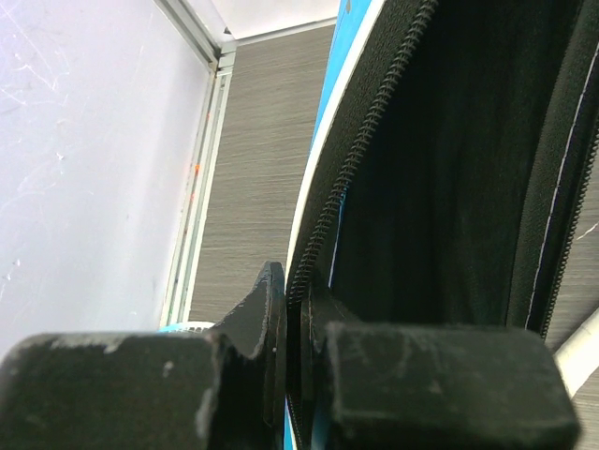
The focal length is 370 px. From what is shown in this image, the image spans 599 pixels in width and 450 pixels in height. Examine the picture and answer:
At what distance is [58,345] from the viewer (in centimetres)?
3.3

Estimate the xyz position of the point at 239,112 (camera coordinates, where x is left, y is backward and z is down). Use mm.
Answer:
(90, -539, -167)

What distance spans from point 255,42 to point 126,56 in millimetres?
200

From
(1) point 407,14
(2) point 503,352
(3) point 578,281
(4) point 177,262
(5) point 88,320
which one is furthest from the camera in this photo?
(4) point 177,262

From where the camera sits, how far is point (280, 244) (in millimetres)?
443

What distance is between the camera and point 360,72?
0.082 m

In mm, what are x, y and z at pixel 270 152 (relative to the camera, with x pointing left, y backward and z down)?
(40, -495, -100)

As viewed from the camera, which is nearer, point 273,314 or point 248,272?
point 273,314

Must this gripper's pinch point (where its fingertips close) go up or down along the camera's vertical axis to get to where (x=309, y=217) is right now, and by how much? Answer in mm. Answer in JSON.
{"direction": "up", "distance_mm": 21}

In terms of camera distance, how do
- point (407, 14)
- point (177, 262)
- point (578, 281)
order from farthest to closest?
point (177, 262)
point (578, 281)
point (407, 14)

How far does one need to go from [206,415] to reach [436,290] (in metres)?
0.180

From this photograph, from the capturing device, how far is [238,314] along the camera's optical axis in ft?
0.304

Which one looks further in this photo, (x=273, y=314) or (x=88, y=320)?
(x=88, y=320)

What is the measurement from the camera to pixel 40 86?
371 millimetres

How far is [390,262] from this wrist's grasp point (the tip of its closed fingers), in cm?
7.1

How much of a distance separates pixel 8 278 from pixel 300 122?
366 mm

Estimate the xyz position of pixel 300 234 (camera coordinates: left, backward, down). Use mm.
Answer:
(0, -97, 2)

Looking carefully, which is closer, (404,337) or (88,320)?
(404,337)

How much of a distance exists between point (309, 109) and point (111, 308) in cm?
35.8

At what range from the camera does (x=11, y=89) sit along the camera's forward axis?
1.133 ft

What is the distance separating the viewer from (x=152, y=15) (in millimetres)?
520

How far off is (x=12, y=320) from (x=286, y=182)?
318 mm

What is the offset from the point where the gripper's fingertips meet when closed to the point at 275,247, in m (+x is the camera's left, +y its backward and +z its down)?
(0.027, -0.295, 0.006)

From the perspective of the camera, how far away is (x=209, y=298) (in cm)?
45.3

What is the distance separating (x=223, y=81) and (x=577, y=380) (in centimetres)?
58.7

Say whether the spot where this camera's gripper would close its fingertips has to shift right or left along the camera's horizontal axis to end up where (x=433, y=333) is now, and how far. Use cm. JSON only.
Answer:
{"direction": "right", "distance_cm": 1.6}

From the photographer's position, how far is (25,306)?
13.88 inches
